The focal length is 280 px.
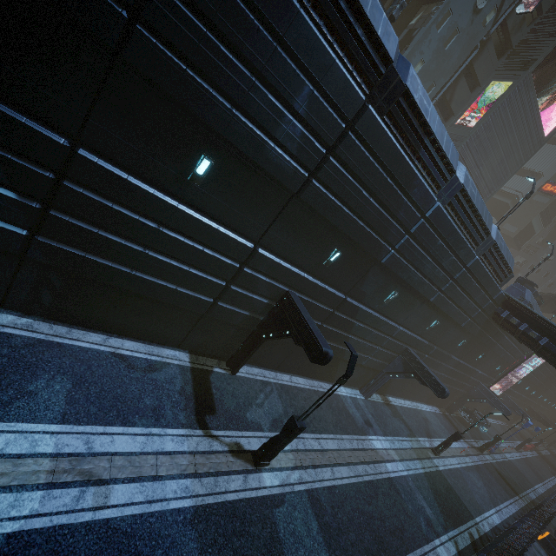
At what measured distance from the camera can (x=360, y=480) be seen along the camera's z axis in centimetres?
1333

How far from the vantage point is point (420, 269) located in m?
14.8

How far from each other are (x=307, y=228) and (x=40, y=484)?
1047cm

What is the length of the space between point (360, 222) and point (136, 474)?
11.3 m

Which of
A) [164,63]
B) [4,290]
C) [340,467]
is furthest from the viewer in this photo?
[340,467]

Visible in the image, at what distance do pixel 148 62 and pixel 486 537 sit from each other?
27458mm

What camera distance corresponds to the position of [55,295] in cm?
912

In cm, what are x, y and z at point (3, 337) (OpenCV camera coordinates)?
(-810, 176, 821)

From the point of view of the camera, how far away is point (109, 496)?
6949 mm

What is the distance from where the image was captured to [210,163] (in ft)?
27.3

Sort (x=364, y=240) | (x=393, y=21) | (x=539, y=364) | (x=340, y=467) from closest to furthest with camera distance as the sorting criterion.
(x=364, y=240) < (x=340, y=467) < (x=393, y=21) < (x=539, y=364)

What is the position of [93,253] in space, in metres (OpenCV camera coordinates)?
(-5.81, -0.78, 8.74)

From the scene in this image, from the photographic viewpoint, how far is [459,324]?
66.8ft

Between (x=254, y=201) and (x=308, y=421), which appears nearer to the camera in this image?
(x=254, y=201)

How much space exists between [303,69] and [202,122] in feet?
10.4

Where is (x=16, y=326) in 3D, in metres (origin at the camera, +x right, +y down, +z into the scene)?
(-8.17, 1.51, 8.70)

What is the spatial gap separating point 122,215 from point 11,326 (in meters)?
4.97

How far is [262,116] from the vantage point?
7992 millimetres

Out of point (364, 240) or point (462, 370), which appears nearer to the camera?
point (364, 240)

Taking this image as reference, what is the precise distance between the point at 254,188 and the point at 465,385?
31.8m

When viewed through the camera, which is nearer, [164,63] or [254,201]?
[164,63]

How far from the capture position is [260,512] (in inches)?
356

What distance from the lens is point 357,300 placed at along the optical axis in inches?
597
